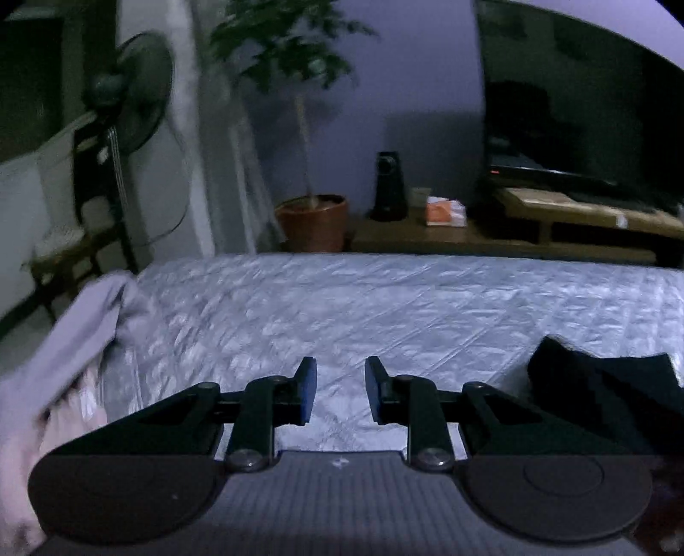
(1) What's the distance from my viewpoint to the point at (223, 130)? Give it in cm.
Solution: 82.6 cm.
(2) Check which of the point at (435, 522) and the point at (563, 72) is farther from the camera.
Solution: The point at (563, 72).
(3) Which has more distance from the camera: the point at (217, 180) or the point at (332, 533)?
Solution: The point at (217, 180).
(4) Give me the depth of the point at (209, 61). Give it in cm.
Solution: 70.3 cm.
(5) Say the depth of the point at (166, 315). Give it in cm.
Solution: 43.6 cm.
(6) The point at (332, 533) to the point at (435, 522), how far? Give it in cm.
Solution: 1.8 cm.
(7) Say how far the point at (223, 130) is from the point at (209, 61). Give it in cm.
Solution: 23.7 cm.
